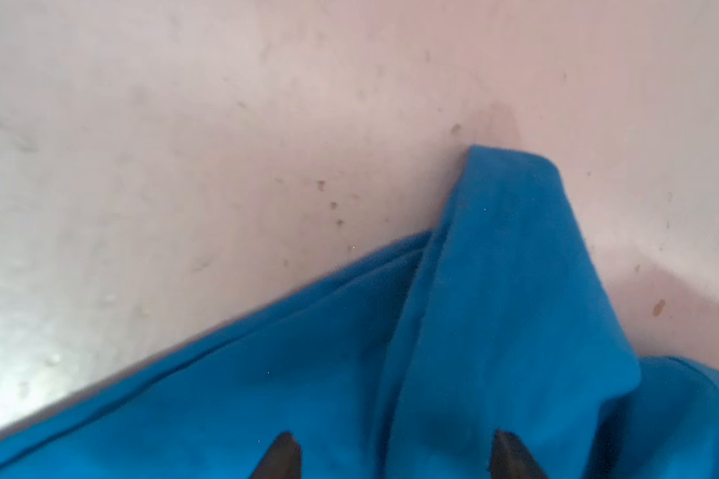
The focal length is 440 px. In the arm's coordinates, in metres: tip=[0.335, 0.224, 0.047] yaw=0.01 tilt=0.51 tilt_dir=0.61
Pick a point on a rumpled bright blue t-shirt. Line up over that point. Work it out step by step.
Rumpled bright blue t-shirt: at (193, 462)
Going straight down, the gripper lands at: (334, 376)
Gap right in the image ≈ -0.037 m
Gap up in the image ≈ -0.014 m
Image right, in the arm's axes = (cos(yaw), sin(yaw)) = (cos(0.01), sin(0.01)) = (1.000, 0.010)
Image up, in the arm's axes = (-sin(yaw), cos(yaw)) = (-0.010, 1.000)
Move = gap right × image right + gap up × image up = -0.037 × (1.000, 0.010) + (-0.014) × (-0.010, 1.000) = (-0.037, -0.014) m
New position = tip + move = (0.335, 0.224) + (-0.037, -0.014) = (0.298, 0.210) m
Length of the move = √((-0.037)² + (-0.014)²) = 0.040 m
Lined up before moving (within 0.02 m)? 0.040 ≥ 0.02, so no
